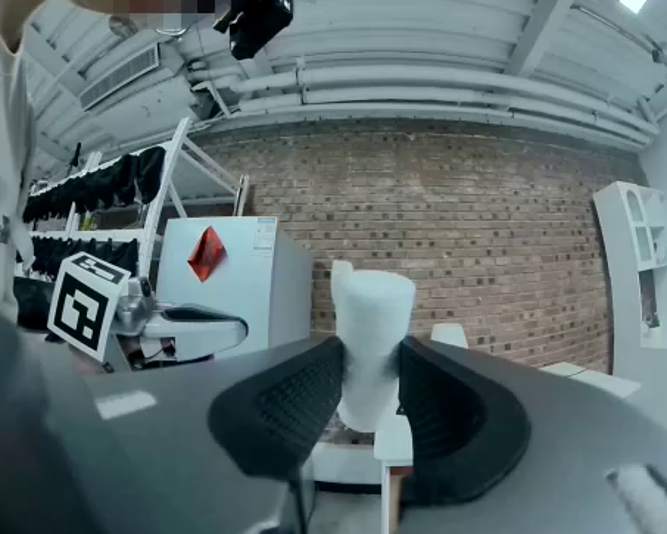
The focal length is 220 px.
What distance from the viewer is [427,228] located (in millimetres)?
1237

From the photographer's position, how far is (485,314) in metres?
1.114

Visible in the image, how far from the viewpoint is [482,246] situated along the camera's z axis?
3.789ft

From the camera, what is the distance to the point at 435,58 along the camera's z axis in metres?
1.052

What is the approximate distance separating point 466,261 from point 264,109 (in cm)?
170.9

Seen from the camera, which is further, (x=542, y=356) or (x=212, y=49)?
(x=212, y=49)

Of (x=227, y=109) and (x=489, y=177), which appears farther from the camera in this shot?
(x=227, y=109)

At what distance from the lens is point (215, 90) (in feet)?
4.046

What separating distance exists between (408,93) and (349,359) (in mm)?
1552

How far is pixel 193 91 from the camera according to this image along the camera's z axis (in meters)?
1.276

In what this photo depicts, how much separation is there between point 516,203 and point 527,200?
10.7 centimetres

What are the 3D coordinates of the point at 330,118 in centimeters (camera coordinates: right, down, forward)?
(-5.6, -112.3, 147.2)

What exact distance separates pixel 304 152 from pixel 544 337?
2.046m

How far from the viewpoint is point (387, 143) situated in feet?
4.434

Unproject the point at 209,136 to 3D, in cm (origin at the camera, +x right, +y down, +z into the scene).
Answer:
(-115.5, -111.7, 170.2)

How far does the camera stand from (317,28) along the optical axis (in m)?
0.973

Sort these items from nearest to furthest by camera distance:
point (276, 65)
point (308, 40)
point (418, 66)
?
point (418, 66) < point (308, 40) < point (276, 65)

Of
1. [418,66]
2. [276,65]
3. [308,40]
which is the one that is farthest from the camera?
[276,65]

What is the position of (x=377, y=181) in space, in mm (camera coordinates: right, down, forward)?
(276, -547, 1334)

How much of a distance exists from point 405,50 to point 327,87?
0.634 meters

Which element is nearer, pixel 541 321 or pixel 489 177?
pixel 541 321

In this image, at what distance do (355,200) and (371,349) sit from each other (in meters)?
1.326

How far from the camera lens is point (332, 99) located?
3.959 feet
